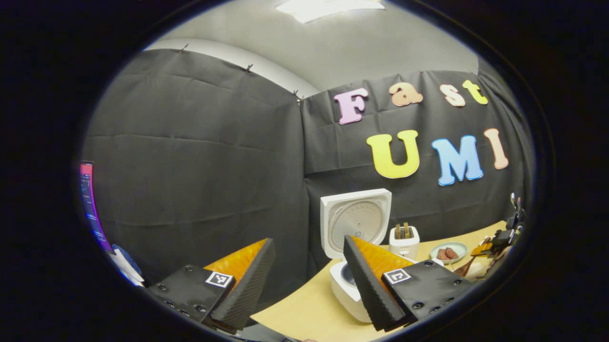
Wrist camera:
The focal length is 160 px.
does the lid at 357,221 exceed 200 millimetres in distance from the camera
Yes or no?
Yes
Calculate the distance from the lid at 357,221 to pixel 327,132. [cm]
Just about 92.0 centimetres.
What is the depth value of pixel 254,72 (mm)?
918 millimetres.
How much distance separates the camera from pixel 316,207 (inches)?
45.6 inches, roughly.
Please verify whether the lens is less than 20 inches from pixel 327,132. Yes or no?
No
